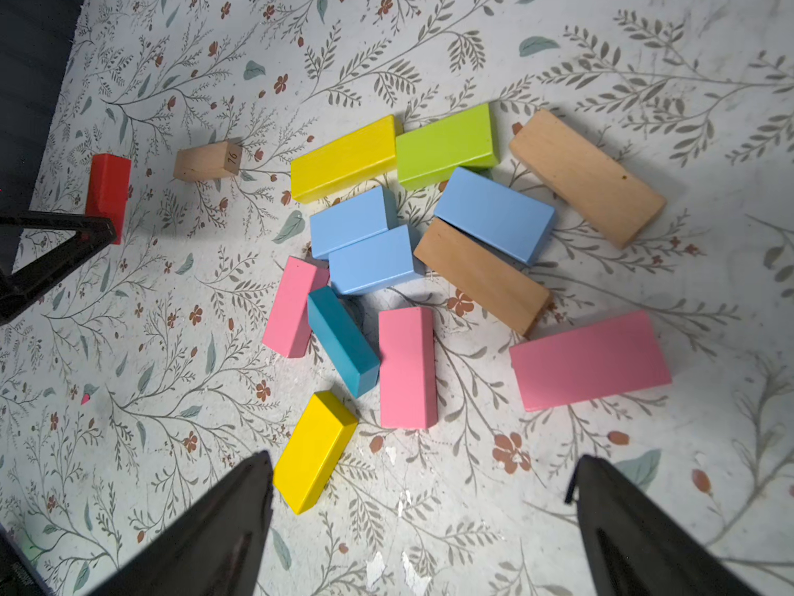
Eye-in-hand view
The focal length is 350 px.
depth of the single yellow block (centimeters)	21
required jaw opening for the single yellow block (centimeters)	3
